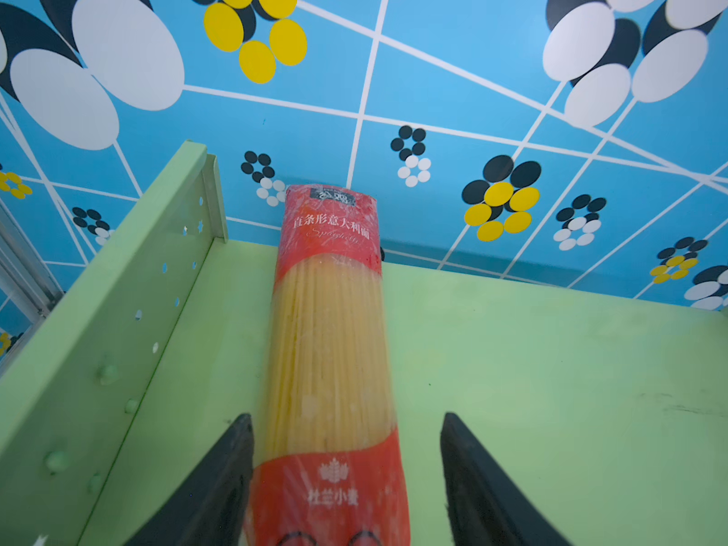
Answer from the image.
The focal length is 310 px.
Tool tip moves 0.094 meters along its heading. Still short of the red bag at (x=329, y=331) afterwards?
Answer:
nope
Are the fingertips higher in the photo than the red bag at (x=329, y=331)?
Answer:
nope
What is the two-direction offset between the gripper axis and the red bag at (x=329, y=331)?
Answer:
0.007 meters to the left, 0.026 meters down
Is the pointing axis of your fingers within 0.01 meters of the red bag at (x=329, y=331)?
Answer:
nope
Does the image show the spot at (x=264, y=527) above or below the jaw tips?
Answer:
below
